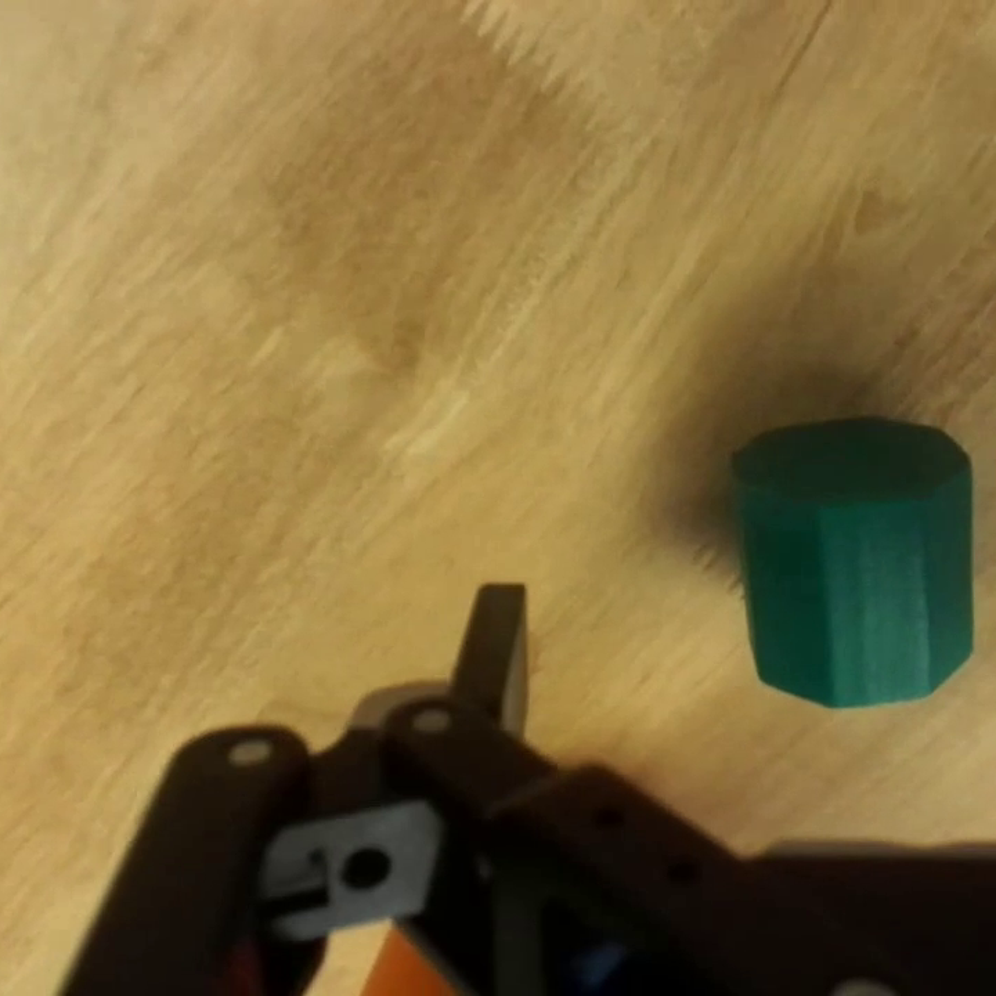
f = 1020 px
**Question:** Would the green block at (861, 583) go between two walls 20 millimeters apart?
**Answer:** no

